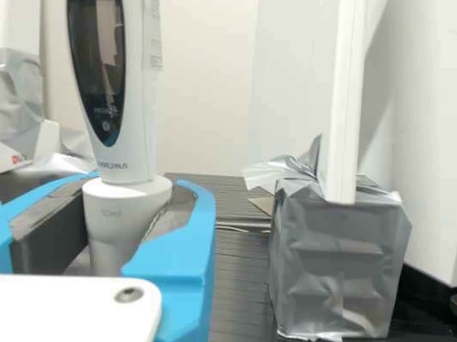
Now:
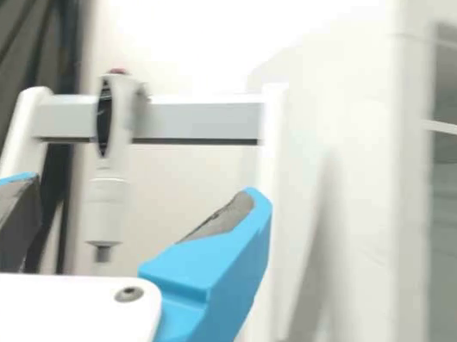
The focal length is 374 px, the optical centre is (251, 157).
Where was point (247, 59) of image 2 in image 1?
out of view
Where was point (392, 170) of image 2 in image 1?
out of view
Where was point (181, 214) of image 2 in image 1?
[167, 78]
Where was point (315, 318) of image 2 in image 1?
[371, 127]
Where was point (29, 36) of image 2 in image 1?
out of view
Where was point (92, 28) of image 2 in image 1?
out of view
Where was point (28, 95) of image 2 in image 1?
out of view
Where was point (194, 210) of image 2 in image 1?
[181, 75]
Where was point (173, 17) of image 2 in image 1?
out of view
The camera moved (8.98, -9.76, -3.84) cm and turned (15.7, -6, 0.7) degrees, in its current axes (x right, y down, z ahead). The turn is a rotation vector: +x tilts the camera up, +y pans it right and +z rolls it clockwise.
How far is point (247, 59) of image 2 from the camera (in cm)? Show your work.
In image 1: out of view, so can't triangulate
Estimated depth: about 110.3 cm
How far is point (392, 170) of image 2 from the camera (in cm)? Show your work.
In image 1: out of view, so can't triangulate
Estimated depth: about 30.0 cm
